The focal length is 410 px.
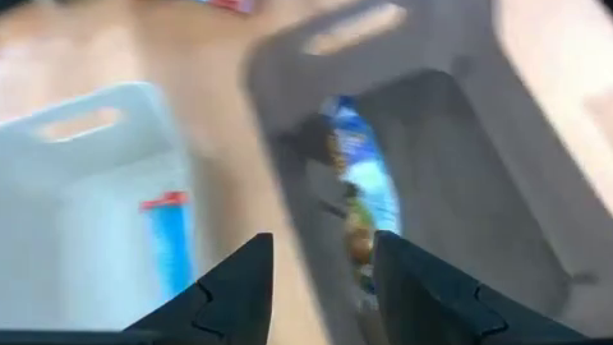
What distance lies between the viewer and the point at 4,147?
0.251 m

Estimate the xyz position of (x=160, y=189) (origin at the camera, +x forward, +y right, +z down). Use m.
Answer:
(0.294, -0.107, 0.013)

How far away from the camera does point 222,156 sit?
300 mm

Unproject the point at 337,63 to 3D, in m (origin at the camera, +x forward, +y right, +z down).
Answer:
(0.261, 0.019, -0.068)

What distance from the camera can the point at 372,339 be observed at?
238 millimetres

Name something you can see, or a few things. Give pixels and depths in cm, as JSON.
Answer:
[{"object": "light bin", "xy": [61, 226], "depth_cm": 29.7}, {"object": "blue-and-red bar", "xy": [169, 237], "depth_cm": 25.6}, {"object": "blue-wrapped bar", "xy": [356, 196], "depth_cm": 24.6}]

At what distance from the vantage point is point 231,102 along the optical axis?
317mm

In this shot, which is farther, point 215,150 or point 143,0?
point 143,0

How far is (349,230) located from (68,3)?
0.355 meters

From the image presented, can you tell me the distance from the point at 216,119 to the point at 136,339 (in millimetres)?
286

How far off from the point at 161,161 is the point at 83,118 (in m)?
0.060

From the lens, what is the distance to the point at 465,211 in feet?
0.844

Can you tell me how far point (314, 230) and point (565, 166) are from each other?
0.505 ft

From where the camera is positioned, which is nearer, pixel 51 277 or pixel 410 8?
pixel 410 8

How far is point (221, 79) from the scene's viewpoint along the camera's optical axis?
1.069 feet

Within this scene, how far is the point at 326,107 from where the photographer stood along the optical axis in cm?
28.5

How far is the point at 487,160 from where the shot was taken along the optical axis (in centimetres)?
26.7

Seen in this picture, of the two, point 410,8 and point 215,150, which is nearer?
point 410,8
